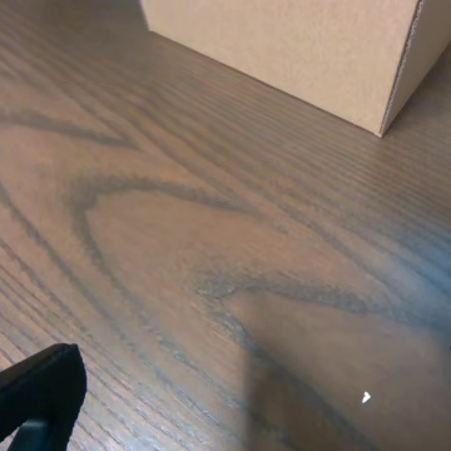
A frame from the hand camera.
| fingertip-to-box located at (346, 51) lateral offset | Right: 1.5 inches |
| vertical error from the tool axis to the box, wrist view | Up: 2.6 inches |
